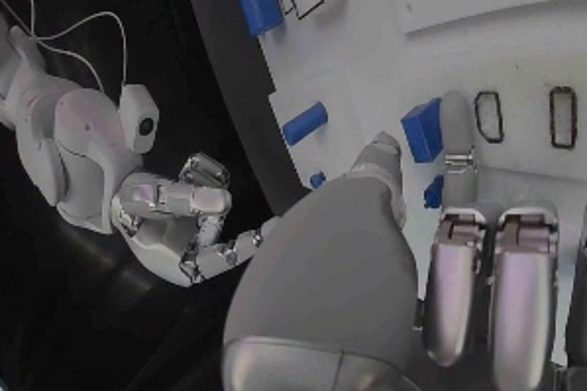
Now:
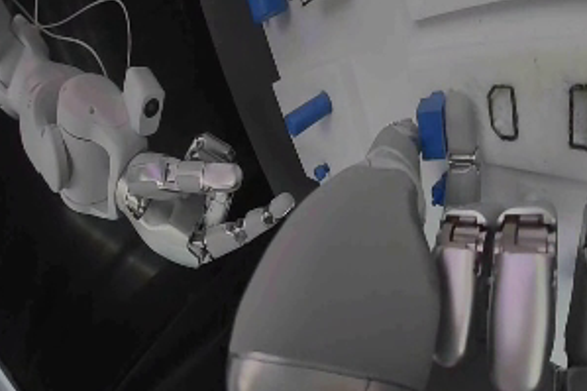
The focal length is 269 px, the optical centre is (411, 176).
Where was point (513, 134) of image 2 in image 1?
[499, 137]
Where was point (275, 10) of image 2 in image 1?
[271, 24]
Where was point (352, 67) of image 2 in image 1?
[346, 79]
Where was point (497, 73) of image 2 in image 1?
[483, 80]
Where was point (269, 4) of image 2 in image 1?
[266, 19]
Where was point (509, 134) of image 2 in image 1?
[495, 137]
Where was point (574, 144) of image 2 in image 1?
[556, 144]
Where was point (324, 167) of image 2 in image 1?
[320, 176]
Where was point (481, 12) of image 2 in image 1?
[467, 24]
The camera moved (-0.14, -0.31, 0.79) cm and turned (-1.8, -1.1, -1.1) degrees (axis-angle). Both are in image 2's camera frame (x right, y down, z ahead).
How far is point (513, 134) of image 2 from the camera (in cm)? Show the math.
In image 1: (499, 137)
Lens distortion: too large to triangulate
Depth ≈ 12.9 cm
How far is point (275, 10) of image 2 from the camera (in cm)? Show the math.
In image 1: (271, 24)
Lens distortion: too large to triangulate
Depth ≈ 20.5 cm
